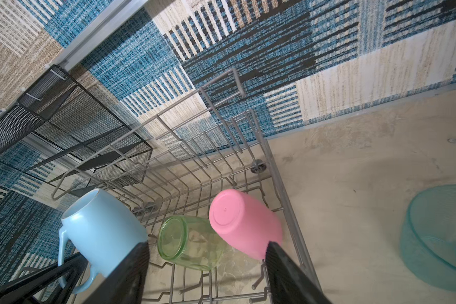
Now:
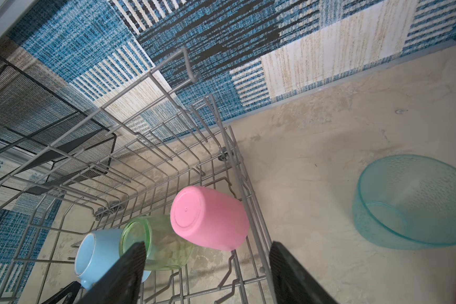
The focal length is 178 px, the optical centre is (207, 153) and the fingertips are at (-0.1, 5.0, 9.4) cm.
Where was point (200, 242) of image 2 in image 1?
[235, 243]
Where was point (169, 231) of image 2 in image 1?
[204, 231]
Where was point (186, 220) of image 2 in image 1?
[225, 219]
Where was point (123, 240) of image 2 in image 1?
[161, 234]
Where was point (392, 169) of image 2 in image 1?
[449, 200]
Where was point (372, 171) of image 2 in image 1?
[425, 200]
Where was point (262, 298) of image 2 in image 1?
out of view
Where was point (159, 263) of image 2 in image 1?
[193, 259]
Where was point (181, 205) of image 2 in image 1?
[221, 205]
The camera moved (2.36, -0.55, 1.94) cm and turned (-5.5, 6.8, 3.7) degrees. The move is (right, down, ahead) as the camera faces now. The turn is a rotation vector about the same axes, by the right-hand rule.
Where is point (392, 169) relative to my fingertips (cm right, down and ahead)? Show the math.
Match in image 1: (449, 200)
Lens distortion: small
Without the rotation = (449, 200) rotated by (5.5, -6.8, -3.7) degrees = (396, 164)
Shift in y = 164 - 169 = -5 px, too small to triangulate
Estimated depth ≈ 17.9 cm
Right of the camera = (x - centre x) * depth / focal length = (392 - 207) * 17.9 / 178 = 18.6 cm
Down from the camera = (y - centre y) * depth / focal length = (169 - 153) * 17.9 / 178 = 1.6 cm
From the fingertips = (right, down, depth) - fingertips = (18.6, 1.6, 17.9) - (-0.1, 5.0, 9.4) = (18.7, -3.4, 8.5) cm
If I closed now, would that point be between the fingertips? no
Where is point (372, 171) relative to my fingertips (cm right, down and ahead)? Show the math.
Match in image 1: (425, 200)
Lens distortion: small
Without the rotation = (425, 200) rotated by (5.5, -6.8, -3.7) degrees = (378, 166)
Shift in x = 378 - 372 = 6 px, too small to triangulate
Estimated depth ≈ 18.7 cm
Right of the camera ≈ 17.5 cm
Down from the camera ≈ 1.8 cm
From the fingertips = (right, down, depth) - fingertips = (17.5, 1.8, 18.7) - (-0.1, 5.0, 9.4) = (17.6, -3.2, 9.3) cm
If I closed now, would that point be between the fingertips? no
